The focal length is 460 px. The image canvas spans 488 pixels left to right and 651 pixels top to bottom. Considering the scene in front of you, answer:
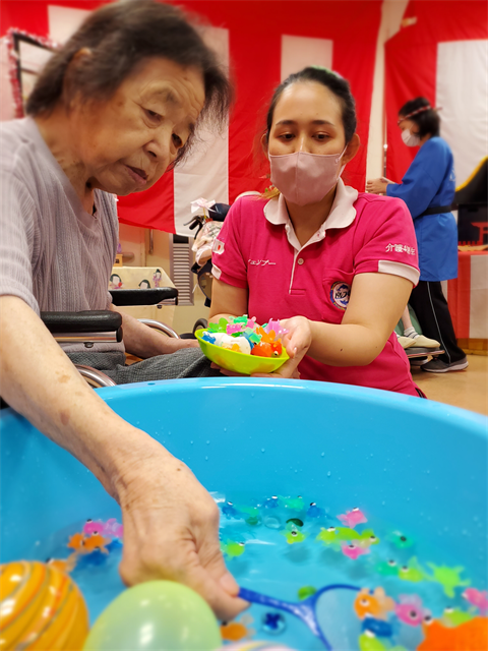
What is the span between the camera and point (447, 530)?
60cm

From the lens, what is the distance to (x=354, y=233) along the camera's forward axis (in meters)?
1.03

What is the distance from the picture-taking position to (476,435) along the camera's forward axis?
59 cm

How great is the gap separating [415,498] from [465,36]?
171 inches

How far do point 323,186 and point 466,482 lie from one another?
697 millimetres

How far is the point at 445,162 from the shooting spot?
9.43ft

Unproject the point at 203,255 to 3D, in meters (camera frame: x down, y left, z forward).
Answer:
(-0.36, 0.21, 2.40)

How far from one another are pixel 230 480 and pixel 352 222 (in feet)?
2.02

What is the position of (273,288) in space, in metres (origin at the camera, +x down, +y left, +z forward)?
(-0.09, -0.07, 1.10)

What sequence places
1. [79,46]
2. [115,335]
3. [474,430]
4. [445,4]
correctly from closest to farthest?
[79,46], [474,430], [115,335], [445,4]

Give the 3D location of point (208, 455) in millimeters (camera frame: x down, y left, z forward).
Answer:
(211, 57, 754)

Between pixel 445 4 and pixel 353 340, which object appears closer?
pixel 353 340

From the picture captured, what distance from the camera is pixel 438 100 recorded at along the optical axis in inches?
154

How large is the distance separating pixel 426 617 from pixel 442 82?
14.3 ft

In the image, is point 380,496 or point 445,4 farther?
point 445,4

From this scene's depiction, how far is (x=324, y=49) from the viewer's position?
2.51 ft

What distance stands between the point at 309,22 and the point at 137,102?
354mm

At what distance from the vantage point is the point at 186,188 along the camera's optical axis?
151 centimetres

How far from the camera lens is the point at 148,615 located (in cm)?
34

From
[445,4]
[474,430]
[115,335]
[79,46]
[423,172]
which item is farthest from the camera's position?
[445,4]

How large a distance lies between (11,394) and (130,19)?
1.37 feet

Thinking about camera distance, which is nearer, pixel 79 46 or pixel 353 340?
pixel 79 46

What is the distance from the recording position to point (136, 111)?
0.52m
